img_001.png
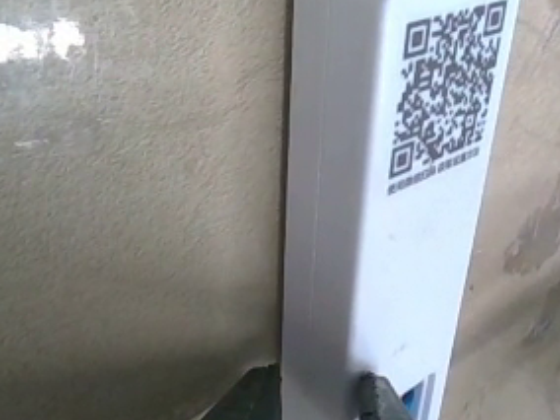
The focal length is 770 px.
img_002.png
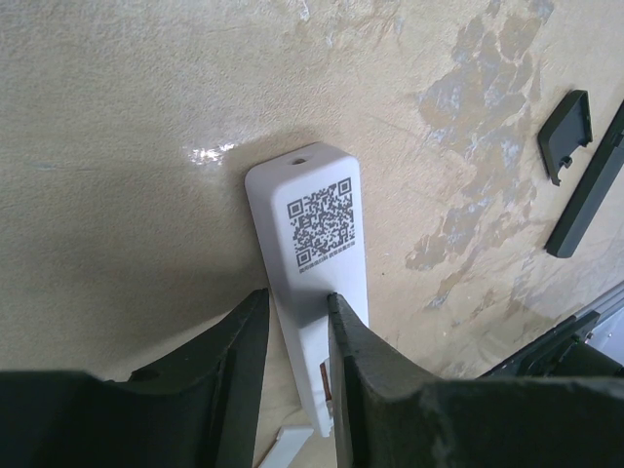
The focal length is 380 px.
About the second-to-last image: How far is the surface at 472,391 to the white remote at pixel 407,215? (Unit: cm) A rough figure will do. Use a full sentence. The 3D distance between the surface at 472,391 and the white remote at pixel 407,215 comes to 14 cm.
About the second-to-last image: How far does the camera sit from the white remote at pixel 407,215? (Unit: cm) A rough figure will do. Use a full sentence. The white remote at pixel 407,215 lies at roughly 13 cm from the camera.
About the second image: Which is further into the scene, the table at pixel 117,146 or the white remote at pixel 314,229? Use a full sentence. Given the table at pixel 117,146 and the white remote at pixel 314,229, the farther one from the lens is the white remote.
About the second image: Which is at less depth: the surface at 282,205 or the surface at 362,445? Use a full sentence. Comparing the surface at 282,205 with the surface at 362,445, the nearer to the camera is the surface at 362,445.
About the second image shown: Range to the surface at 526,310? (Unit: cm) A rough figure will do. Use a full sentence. From the lens, the surface at 526,310 is about 38 cm away.
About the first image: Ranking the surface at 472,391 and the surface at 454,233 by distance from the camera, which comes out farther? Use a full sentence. As for the surface at 472,391 and the surface at 454,233, the farther away is the surface at 472,391.
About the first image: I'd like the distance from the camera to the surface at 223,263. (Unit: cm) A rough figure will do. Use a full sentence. Looking through the camera, the surface at 223,263 is about 13 cm away.
